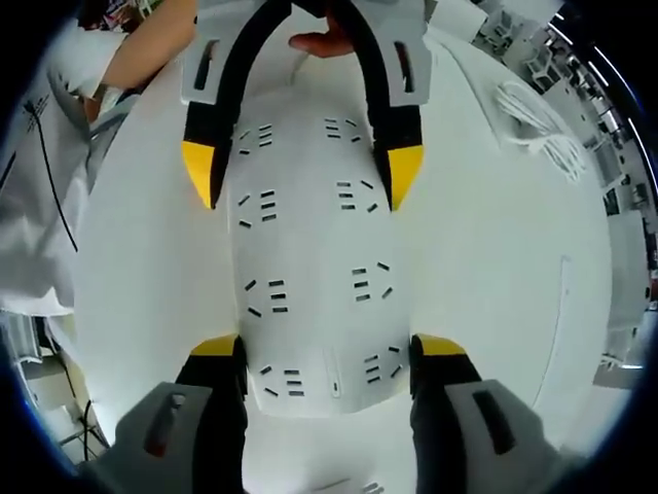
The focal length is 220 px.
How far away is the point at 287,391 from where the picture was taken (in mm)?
88

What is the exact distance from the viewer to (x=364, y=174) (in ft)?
0.38

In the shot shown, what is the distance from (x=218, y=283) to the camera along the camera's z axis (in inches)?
4.86

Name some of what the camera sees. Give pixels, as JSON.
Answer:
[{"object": "coiled white cable", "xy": [540, 126]}]

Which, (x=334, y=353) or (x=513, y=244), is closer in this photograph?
(x=334, y=353)

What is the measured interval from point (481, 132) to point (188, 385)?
296 mm

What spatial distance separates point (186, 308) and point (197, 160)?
0.309 ft

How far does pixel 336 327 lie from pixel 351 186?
0.233ft

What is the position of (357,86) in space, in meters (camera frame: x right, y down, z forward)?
(0.026, -0.143, 0.157)

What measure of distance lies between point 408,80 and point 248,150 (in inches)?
3.72

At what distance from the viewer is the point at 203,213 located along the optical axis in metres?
0.13

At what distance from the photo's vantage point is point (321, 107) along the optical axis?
0.396ft

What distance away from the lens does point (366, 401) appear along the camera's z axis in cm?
8.9

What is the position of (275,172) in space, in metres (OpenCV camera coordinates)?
(-0.028, -0.038, 0.107)

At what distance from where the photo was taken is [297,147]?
11.0 cm

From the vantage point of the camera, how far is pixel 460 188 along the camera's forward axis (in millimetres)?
148

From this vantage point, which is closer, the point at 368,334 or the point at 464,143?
the point at 368,334

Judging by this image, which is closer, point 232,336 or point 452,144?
point 232,336
